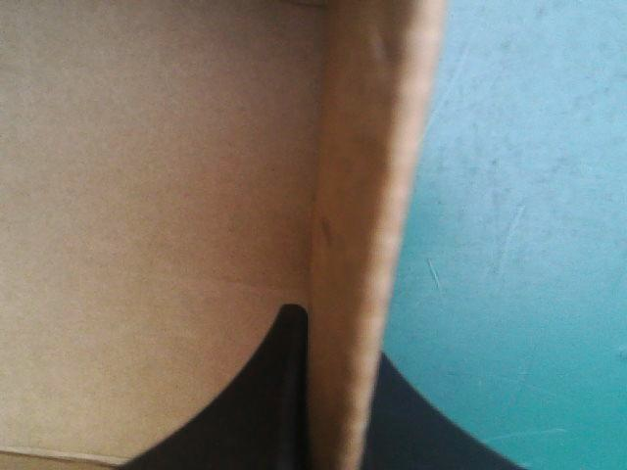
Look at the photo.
Tell me the distance between the camera and point column 622, row 128. 15.3 centimeters
Distance, point column 356, row 210 to point column 494, row 81? 5.8 centimeters
Camera distance of point column 356, row 210? 15.7 centimeters
Tell me the distance between the camera and point column 494, row 81. 15.1 centimeters
Tell me the distance between the camera and point column 332, row 121. 15.4 centimeters
